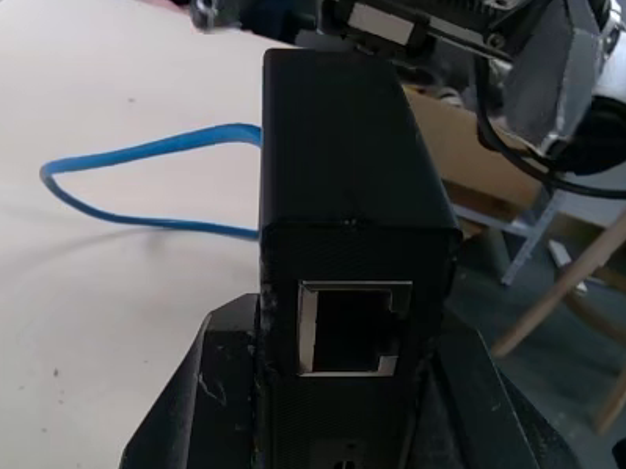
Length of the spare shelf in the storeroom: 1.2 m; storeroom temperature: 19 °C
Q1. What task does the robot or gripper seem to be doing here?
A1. Handling a small black networking device

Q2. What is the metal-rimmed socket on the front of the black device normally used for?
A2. Plugging in a network cable

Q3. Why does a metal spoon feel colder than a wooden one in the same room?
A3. Metal conducts heat away from your hand faster than wood does.

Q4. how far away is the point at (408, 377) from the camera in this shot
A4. about 2.9 inches

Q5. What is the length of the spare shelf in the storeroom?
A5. 1.2 m

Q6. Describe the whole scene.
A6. A black box-shaped device with a metal-rimmed port facing the camera sits between dark gripper fingers, above a white surface. A blue cable loops out on the left. In the background on the right there are some dark equipment, a black cord, a brown box-like object and wooden legs on a dark floor.

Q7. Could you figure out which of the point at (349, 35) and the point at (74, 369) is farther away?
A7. the point at (74, 369)

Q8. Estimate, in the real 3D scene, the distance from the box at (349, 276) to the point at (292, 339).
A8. about 0.4 inches

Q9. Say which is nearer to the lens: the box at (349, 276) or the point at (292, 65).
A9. the box at (349, 276)

